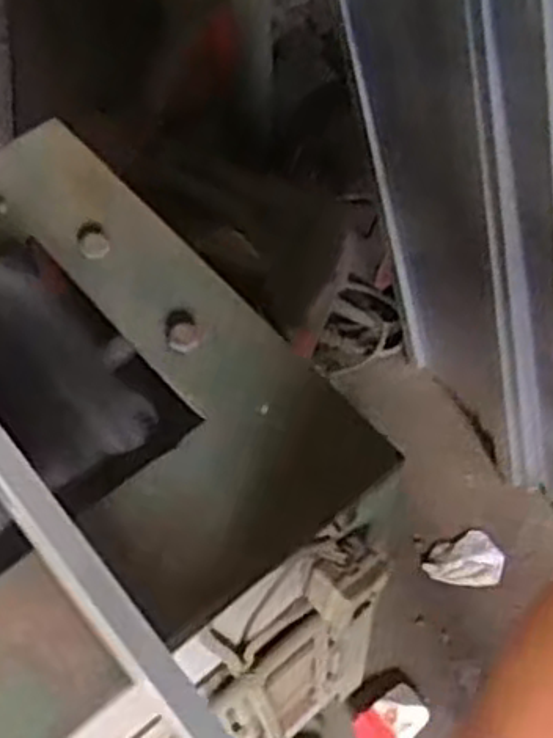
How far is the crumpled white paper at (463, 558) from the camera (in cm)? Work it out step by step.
Edge pixels: (421, 558), (506, 558)
True size: about 13.5 cm
Apparent size = 506 - 421 = 85 px
Focal length: about 980 px
Distance = focal length * true size / apparent size = 980 * 13.5 / 85 = 155.6 cm
